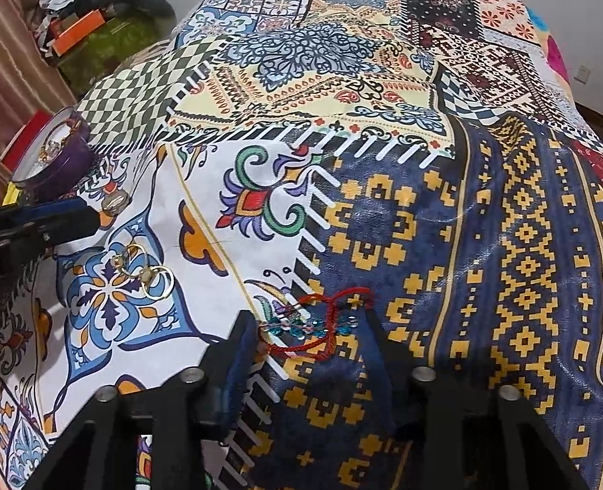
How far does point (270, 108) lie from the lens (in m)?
0.158

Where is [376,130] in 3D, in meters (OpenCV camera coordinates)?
(0.035, -0.054, 0.129)

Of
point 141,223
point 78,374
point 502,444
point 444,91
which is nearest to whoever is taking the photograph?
point 502,444

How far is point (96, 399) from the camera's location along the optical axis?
6.1 cm

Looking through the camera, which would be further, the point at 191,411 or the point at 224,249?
the point at 224,249

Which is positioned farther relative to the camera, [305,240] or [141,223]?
[141,223]

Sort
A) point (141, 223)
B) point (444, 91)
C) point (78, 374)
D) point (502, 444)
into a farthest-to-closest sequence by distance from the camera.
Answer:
point (444, 91) → point (141, 223) → point (78, 374) → point (502, 444)

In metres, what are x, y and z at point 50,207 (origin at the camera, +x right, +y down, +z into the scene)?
(-0.144, -0.021, 0.122)

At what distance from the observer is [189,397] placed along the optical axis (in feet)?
0.222

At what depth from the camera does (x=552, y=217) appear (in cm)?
9.0

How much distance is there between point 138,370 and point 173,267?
0.055 metres

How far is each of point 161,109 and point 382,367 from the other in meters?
0.204

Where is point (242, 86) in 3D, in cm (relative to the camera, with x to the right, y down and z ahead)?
(-4.0, -10.7, 17.5)

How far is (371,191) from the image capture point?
123 millimetres

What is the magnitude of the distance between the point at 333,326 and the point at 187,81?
0.615 feet

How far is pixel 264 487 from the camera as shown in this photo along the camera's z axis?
0.276 feet

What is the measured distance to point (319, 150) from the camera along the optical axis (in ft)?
0.437

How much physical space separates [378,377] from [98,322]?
0.138 metres

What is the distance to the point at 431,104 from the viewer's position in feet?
0.587

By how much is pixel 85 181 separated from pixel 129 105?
0.295ft

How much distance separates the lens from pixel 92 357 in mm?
115

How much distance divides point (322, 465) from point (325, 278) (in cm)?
7.6

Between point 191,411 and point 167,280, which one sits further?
point 167,280
